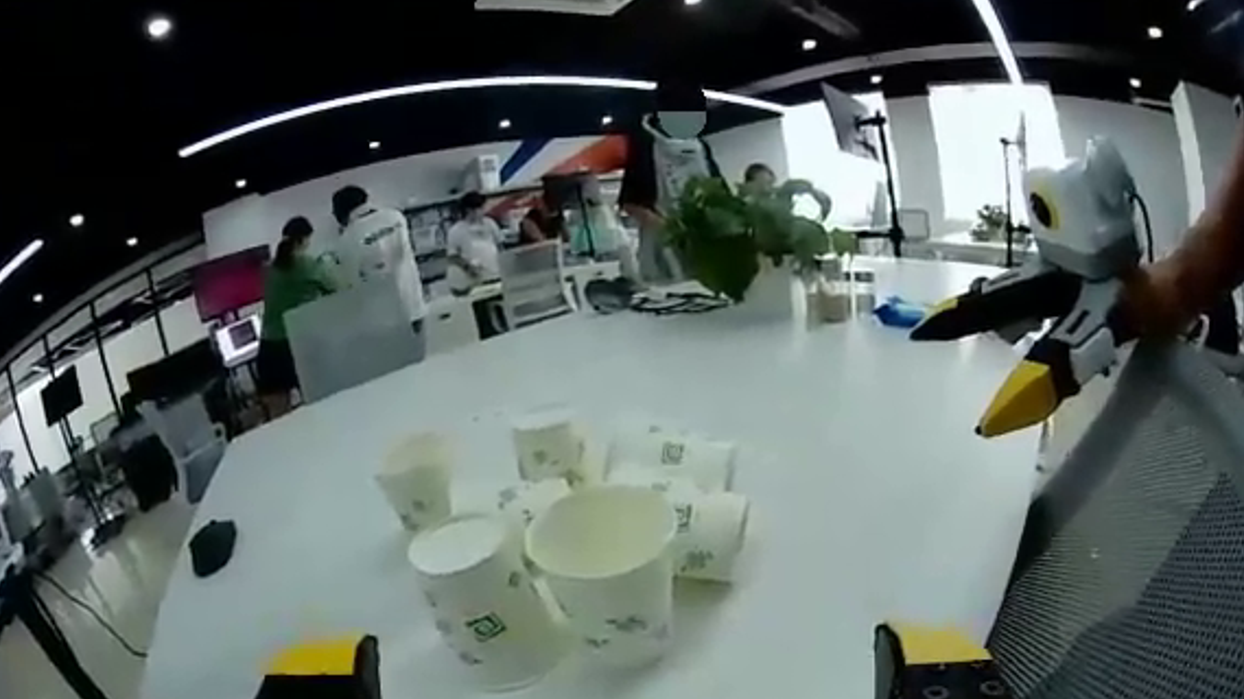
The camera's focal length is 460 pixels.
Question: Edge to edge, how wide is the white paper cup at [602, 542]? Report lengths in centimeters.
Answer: 5.9 cm

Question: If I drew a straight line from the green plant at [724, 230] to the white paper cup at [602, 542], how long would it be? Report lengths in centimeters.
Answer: 69.7 cm

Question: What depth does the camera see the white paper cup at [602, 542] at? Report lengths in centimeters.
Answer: 23.0 cm

